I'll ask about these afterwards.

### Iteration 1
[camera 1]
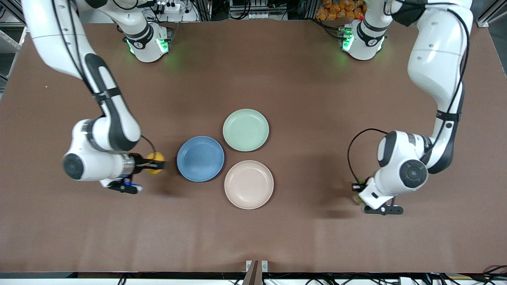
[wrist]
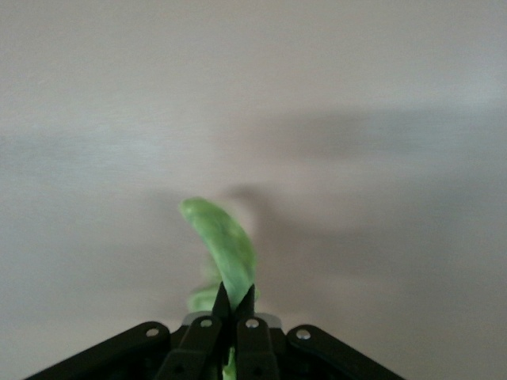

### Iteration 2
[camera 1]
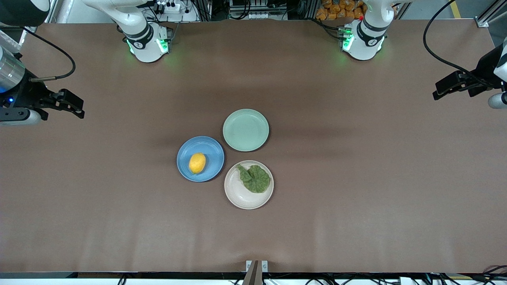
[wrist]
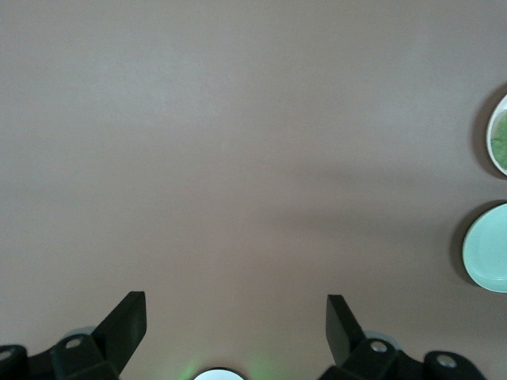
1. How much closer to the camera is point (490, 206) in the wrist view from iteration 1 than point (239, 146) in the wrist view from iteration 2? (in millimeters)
382 mm
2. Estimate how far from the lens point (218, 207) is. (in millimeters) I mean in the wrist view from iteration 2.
~629 mm
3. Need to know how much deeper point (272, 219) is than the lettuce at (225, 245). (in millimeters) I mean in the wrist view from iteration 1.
~63 mm
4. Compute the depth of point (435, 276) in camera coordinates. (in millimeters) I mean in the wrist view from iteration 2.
~661 mm
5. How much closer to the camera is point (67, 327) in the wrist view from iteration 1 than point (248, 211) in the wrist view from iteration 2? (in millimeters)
386 mm
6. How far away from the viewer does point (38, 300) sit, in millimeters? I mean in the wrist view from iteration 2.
~677 mm
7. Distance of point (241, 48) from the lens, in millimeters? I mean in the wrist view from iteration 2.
~563 mm
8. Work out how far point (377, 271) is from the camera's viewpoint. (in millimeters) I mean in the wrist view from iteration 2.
~659 mm
